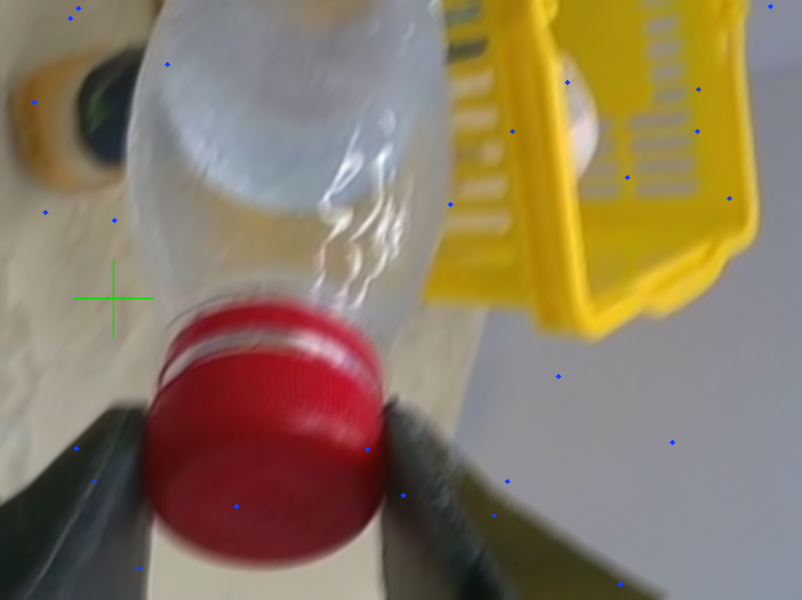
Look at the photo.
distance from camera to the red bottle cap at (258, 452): 13 cm.
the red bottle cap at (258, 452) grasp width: 3 cm.
